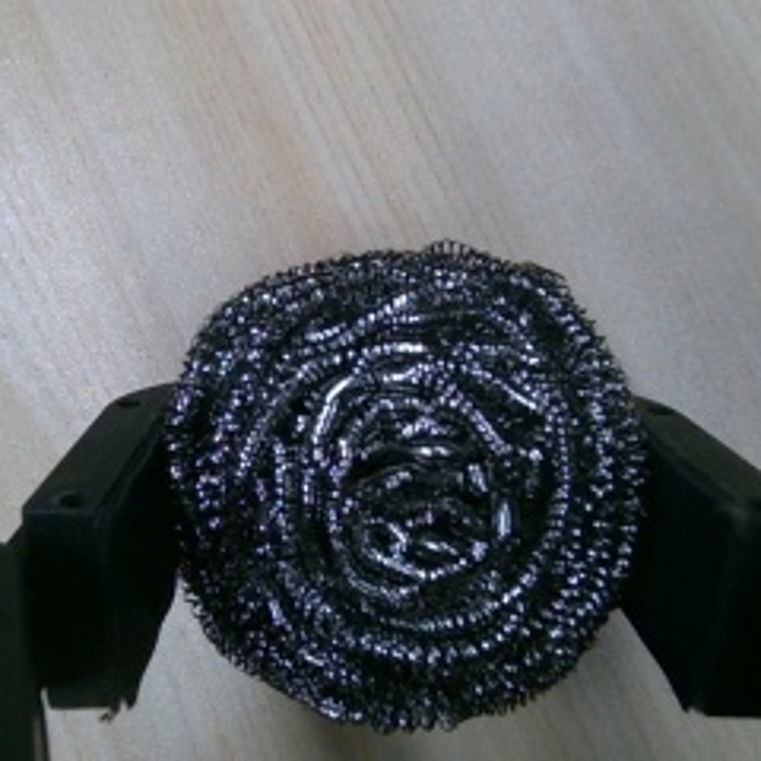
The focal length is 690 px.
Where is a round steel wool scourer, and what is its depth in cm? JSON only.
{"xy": [404, 435], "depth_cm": 6.1}
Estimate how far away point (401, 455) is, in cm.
6.1
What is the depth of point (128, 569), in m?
0.070
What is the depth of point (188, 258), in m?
0.116
